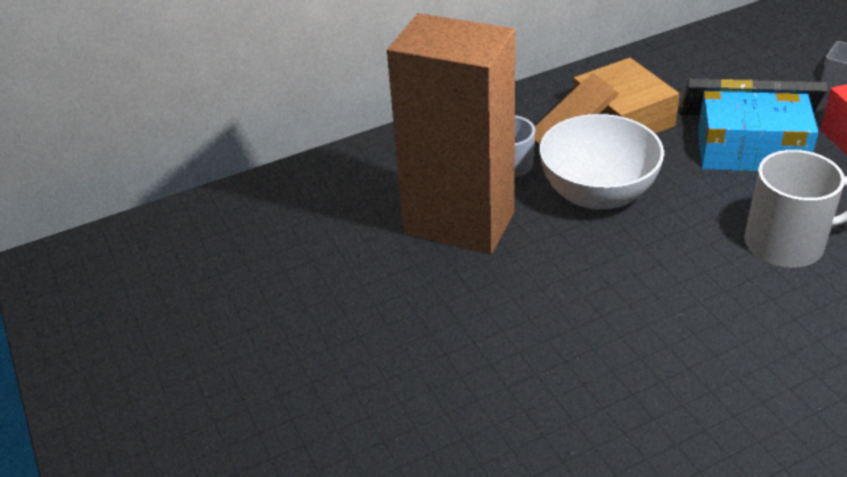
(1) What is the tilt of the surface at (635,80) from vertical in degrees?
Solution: approx. 90 degrees
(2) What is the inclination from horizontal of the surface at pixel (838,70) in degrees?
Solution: approx. 90 degrees
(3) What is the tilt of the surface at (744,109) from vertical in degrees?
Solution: approx. 90 degrees
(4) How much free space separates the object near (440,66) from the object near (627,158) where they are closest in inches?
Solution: approx. 1.5 in
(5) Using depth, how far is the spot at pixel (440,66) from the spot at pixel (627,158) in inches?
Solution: approx. 13.6 in
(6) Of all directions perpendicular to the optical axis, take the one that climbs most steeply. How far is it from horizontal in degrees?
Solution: approx. 49 degrees
